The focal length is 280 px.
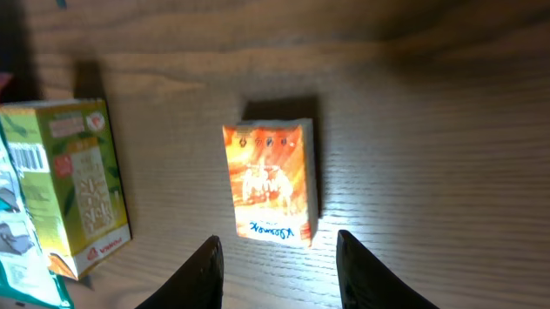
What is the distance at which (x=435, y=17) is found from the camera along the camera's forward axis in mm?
139

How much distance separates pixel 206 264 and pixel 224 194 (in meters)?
0.142

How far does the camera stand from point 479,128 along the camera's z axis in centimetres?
14.5

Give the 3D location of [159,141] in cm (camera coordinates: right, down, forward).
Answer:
(-8.9, -1.0, 21.7)

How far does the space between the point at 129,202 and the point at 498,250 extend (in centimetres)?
27.0

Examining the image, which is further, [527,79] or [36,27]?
[36,27]

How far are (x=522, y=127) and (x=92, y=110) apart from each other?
273 mm

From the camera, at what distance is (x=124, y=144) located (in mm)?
231

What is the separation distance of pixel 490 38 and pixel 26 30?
12.96 inches

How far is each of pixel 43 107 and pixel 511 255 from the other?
0.971 ft

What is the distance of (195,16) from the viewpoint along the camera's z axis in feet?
0.590

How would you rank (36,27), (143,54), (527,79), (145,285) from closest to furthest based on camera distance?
(527,79), (143,54), (36,27), (145,285)

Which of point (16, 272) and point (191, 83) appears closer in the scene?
point (191, 83)

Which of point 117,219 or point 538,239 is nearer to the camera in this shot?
point 538,239

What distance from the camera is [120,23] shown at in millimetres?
200

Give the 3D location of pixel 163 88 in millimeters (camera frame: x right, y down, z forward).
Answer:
(-81, -48, 203)

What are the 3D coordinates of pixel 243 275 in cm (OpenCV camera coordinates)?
(-2.6, 9.7, 22.6)

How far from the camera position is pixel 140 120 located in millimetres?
218

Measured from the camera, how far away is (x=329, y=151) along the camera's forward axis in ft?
0.575

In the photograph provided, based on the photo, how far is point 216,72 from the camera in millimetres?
186

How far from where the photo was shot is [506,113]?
140mm

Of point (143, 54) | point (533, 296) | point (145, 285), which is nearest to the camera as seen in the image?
point (533, 296)

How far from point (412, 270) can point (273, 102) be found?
0.138 metres
